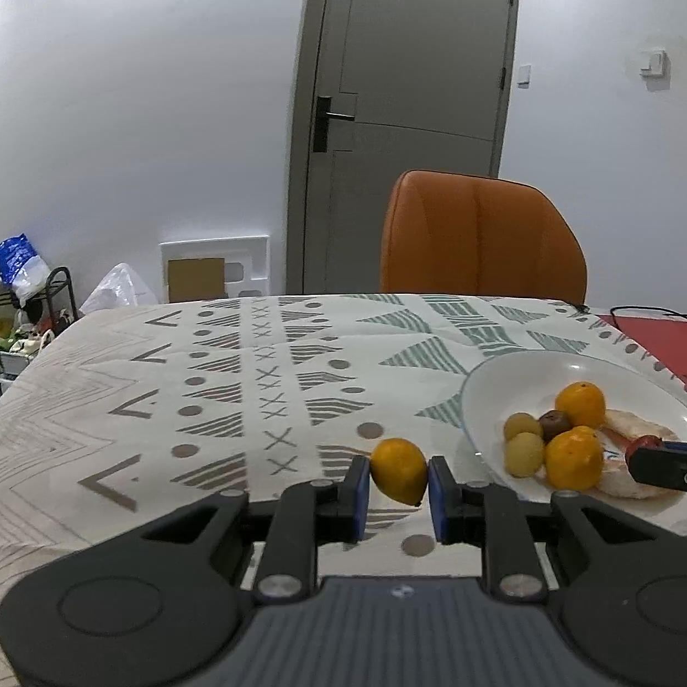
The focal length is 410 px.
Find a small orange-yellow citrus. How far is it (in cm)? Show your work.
Location: (398, 470)
Endpoints: (398, 438), (398, 502)
Apparent size = 502 - 438 = 64 px
Actual size ≈ 2.3 cm
Depth = focal length · actual size / apparent size = 410 · 2.3 / 64 = 14.7 cm
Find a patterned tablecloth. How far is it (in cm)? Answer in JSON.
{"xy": [271, 380], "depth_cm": 32.2}
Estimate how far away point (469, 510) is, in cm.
10.1
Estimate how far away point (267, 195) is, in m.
1.458
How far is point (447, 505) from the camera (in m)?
0.103
